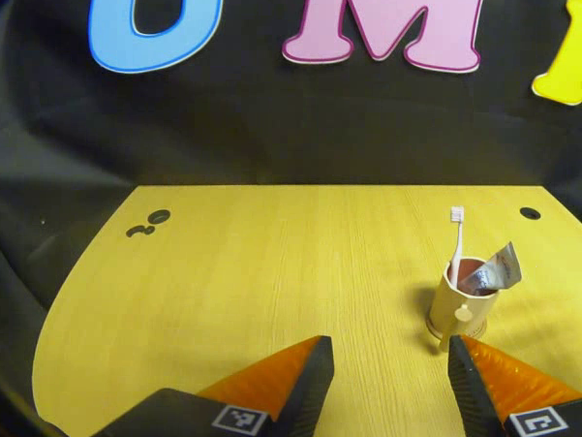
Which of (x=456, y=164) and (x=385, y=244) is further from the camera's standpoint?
(x=456, y=164)

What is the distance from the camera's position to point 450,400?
0.897 feet

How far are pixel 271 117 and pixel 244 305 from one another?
389 millimetres

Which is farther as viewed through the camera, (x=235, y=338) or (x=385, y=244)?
(x=385, y=244)

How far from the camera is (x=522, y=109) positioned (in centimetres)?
47.8

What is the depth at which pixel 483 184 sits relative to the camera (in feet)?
2.13

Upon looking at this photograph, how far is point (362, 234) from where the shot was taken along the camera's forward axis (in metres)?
0.56

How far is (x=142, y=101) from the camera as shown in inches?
22.07

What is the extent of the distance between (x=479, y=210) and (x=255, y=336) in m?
0.54

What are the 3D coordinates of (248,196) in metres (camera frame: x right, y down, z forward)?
(-0.099, -0.055, 0.703)

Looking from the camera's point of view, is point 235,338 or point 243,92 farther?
point 243,92

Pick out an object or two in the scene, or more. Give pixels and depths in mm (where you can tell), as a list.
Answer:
- white toothbrush [456, 232]
- yellow wooden desktop [241, 284]: 481 mm
- beige handled cup [459, 305]: 299 mm
- white toothpaste tube [498, 271]: 269 mm

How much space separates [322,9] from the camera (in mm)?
410

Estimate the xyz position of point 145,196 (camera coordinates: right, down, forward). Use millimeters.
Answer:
(-379, -56, 732)

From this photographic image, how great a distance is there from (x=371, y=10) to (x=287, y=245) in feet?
1.60

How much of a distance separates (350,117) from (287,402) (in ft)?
1.87

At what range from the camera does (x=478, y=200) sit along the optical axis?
624 mm

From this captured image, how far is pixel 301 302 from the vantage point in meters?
0.44
